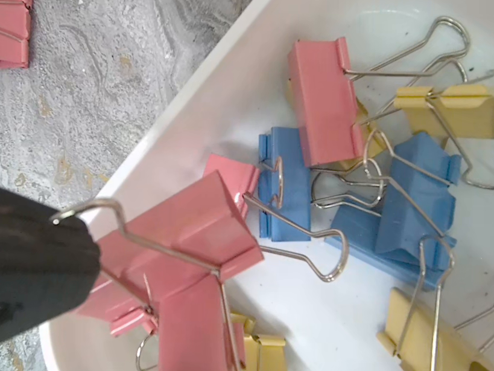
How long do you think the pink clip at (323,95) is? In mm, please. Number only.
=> 50
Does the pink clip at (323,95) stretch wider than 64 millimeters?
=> No
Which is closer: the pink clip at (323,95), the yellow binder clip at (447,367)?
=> yellow binder clip
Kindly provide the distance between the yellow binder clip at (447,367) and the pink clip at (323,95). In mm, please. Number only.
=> 112
